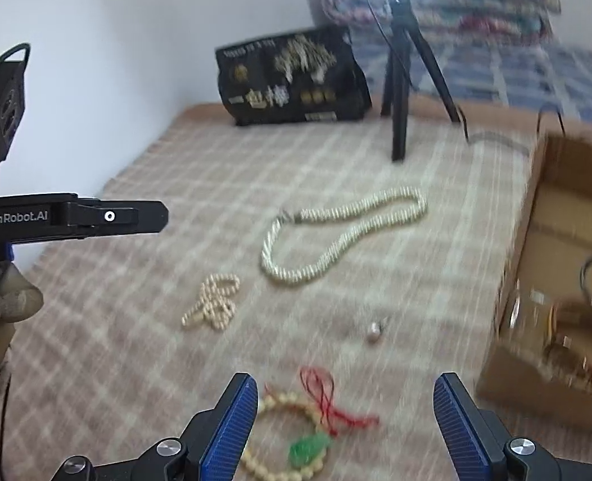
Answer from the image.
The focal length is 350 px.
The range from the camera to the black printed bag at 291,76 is 48 cm.
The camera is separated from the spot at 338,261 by 28 cm.
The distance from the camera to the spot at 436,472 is 15 cm.
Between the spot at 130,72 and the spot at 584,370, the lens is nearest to the spot at 584,370.
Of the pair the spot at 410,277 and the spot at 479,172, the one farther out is the spot at 479,172.
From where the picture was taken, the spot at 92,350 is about 28 cm away.
